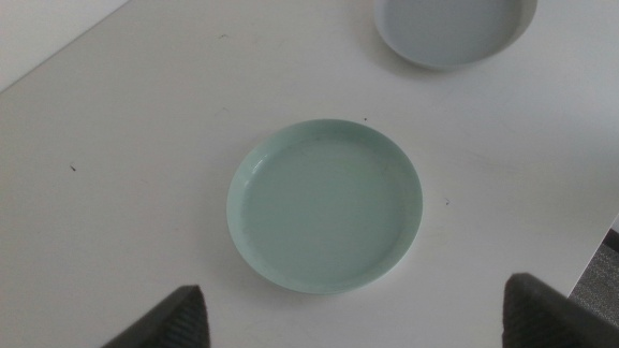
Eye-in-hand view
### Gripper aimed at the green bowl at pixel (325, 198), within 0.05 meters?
nope

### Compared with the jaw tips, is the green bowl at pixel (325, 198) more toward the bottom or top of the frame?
top

